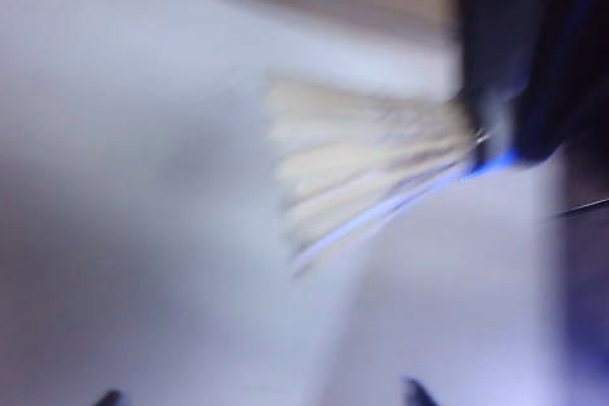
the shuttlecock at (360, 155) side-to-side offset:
Right by 2.0 centimetres.
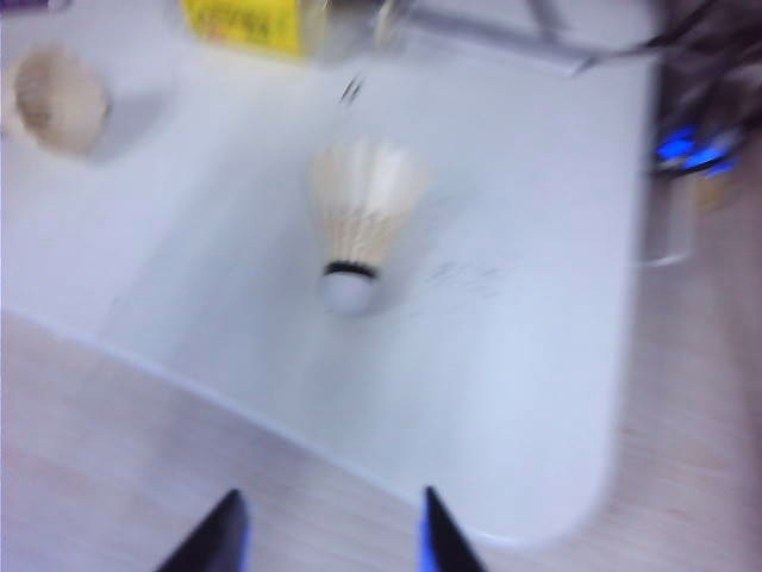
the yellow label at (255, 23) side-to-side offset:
Left by 8.6 centimetres.
